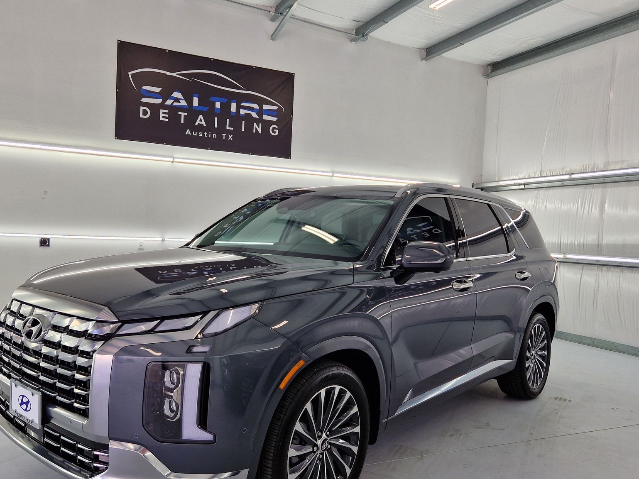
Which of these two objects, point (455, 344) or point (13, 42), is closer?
point (455, 344)

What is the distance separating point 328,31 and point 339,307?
5987 millimetres

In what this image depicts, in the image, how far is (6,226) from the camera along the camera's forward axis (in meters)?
5.27

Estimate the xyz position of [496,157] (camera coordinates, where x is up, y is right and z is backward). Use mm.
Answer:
(1339, 2876, -8446)

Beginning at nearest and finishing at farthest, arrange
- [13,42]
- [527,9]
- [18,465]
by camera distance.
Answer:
[18,465]
[13,42]
[527,9]

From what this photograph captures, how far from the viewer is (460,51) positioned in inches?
316

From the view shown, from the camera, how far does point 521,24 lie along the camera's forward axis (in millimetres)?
6952

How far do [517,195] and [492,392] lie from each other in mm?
4616

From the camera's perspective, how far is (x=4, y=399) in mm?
2000

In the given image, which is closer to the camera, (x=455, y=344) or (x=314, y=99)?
(x=455, y=344)

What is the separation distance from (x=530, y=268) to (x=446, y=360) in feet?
4.31

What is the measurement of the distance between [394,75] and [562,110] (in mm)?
2406

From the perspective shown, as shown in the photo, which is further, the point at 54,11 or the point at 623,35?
the point at 623,35

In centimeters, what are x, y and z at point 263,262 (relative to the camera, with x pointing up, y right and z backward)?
(-10, -26, -227)

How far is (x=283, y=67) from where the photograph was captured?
679cm

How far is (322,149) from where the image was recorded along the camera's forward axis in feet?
23.4

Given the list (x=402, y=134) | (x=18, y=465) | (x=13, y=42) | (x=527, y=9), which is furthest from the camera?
(x=402, y=134)

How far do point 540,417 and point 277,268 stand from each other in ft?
8.38

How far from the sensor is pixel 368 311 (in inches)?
87.2

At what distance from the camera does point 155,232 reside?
606 centimetres

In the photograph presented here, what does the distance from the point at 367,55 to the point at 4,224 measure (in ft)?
17.4

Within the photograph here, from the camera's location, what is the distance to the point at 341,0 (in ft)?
20.8

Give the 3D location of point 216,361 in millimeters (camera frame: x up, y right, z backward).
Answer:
(-408, -344, -1652)
